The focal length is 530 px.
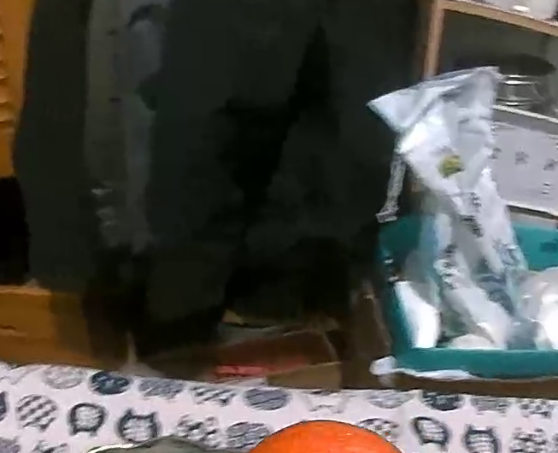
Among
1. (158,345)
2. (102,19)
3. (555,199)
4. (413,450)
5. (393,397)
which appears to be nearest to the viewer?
(413,450)

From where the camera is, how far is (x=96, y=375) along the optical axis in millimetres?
458

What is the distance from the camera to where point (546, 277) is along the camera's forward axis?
61.0 cm

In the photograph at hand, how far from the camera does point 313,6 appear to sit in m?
0.553

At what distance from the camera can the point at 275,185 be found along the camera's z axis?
68.6 cm

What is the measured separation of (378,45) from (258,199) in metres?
0.246

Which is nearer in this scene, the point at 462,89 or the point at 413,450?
the point at 413,450

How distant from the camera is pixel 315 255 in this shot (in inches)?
27.99

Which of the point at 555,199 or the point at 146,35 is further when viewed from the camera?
the point at 555,199

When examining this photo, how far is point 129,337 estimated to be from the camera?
96.1cm

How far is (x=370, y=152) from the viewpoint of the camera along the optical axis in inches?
24.37

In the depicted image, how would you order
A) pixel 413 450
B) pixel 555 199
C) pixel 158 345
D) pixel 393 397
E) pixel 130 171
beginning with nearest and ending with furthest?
pixel 413 450, pixel 393 397, pixel 130 171, pixel 555 199, pixel 158 345

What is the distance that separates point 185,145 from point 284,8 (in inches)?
7.14

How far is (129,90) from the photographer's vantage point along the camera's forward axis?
0.551m

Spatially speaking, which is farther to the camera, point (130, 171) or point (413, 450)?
point (130, 171)

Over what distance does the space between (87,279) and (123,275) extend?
50 millimetres

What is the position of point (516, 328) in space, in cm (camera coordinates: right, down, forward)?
(30.3, 12.1, 61.2)

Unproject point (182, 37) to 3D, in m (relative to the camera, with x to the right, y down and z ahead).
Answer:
(-0.100, -0.199, 0.516)

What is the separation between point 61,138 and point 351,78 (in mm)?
344

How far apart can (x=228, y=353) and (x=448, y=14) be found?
780 millimetres

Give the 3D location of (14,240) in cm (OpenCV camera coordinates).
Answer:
(-50.5, 0.4, 92.2)

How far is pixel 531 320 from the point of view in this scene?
0.607 metres

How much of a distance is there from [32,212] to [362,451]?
64.3cm
